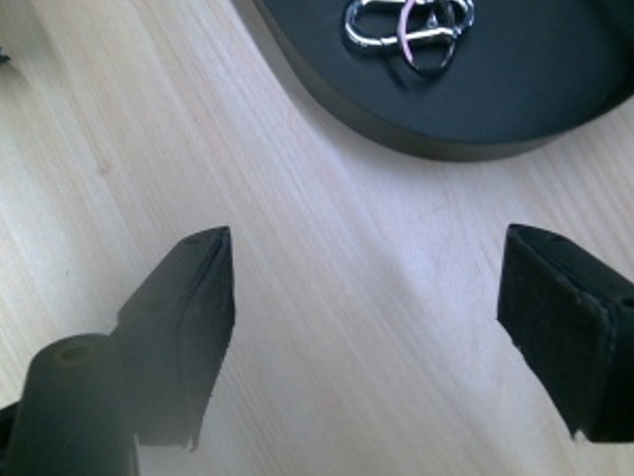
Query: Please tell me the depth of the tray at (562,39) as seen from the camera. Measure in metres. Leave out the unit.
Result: 0.174
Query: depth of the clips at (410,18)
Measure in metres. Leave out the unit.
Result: 0.175
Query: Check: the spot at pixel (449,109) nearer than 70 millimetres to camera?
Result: no
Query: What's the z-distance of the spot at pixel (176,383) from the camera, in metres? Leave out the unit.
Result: 0.068
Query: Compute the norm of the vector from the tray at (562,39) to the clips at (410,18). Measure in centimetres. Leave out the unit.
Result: 5.9
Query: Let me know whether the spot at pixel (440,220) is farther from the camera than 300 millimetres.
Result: no
